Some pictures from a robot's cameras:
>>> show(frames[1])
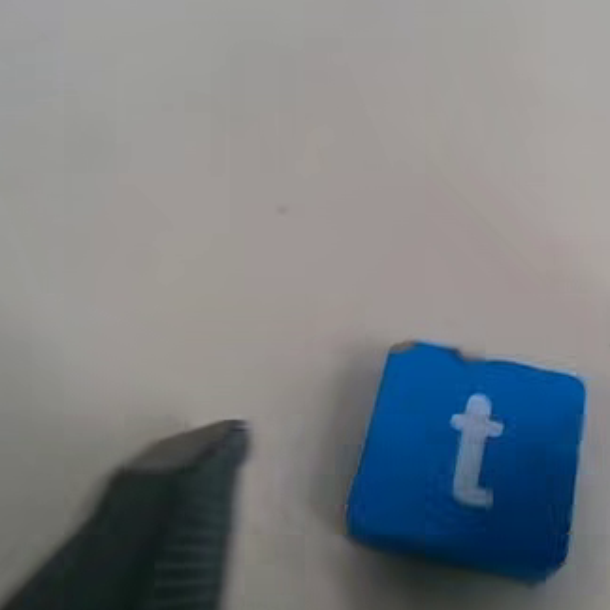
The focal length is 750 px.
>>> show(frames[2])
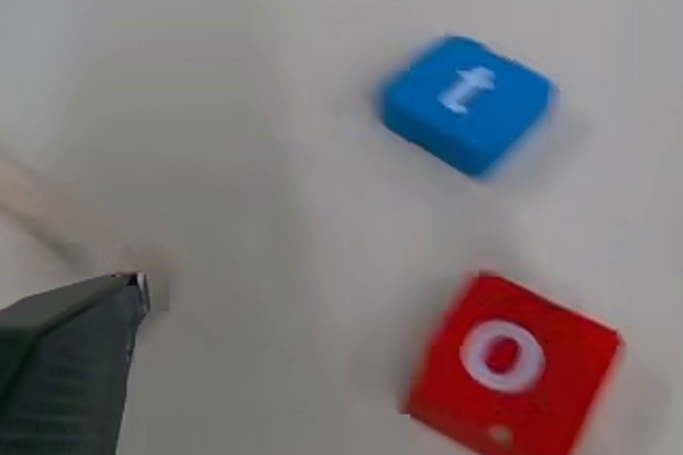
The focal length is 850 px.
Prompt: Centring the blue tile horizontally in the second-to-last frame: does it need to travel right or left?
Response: left

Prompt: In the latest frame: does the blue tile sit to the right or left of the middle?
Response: right

